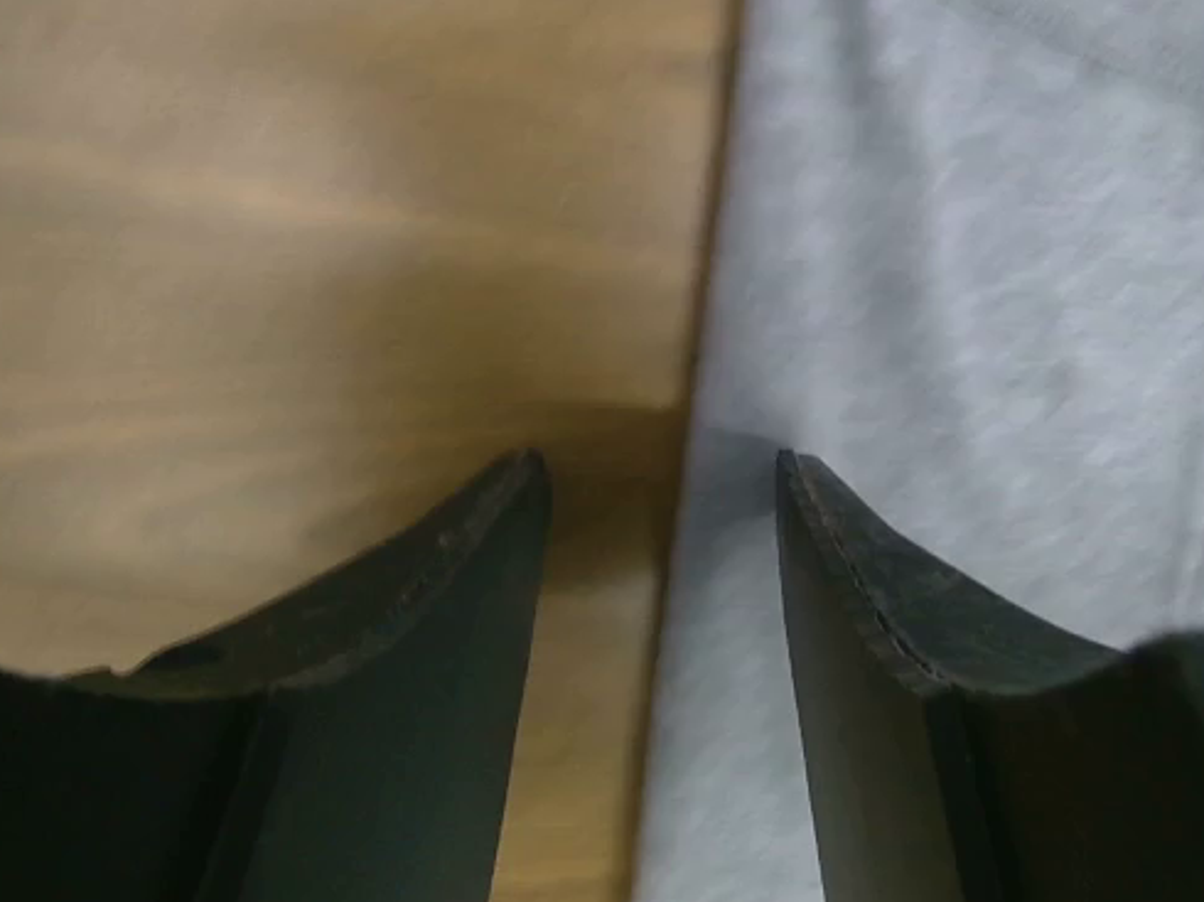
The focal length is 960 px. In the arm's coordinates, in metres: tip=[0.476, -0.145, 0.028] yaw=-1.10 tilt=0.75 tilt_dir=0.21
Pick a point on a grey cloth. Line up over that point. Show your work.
Grey cloth: at (1097, 227)
Where the gripper would land: (650, 455)
Gap right in the image ≈ 0.079 m
Gap up in the image ≈ 0.035 m
Image right, in the arm's axes = (cos(yaw), sin(yaw)) = (cos(-1.10), sin(-1.10)) = (0.454, -0.891)
Image up, in the arm's axes = (-sin(yaw), cos(yaw)) = (0.891, 0.454)
Move = gap right × image right + gap up × image up = 0.079 × (0.454, -0.891) + 0.035 × (0.891, 0.454) = (0.067, -0.054) m
New position = tip + move = (0.476, -0.145) + (0.067, -0.054) = (0.543, -0.199) m
Length of the move = √(0.067² + (-0.054)²) = 0.086 m
Lined up to begin with (within 0.02 m)? 0.086 ≥ 0.02, so no
